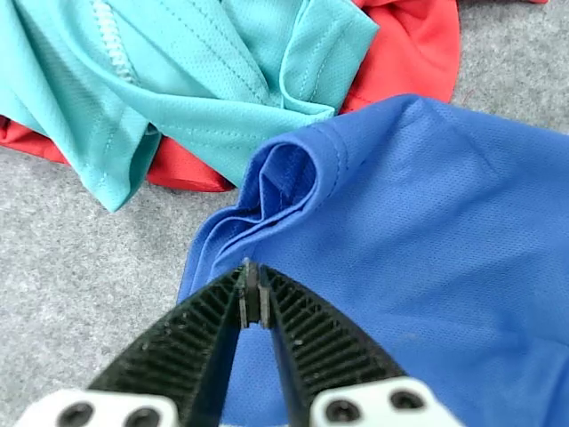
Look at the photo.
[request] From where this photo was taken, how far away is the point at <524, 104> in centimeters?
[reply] 19.2 cm
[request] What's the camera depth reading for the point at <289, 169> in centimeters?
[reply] 15.1 cm
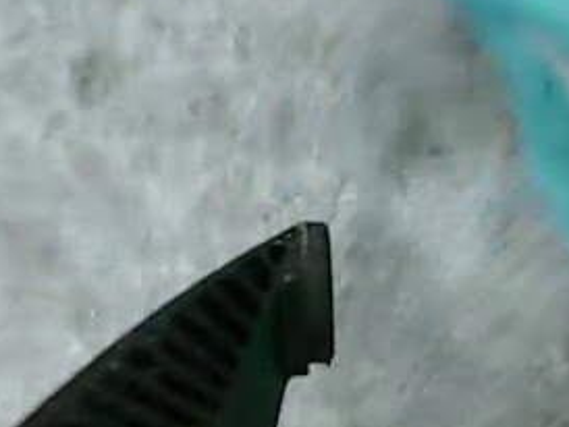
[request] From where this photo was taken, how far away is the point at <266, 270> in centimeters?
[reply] 12.4 cm
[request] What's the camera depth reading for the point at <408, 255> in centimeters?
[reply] 15.4 cm
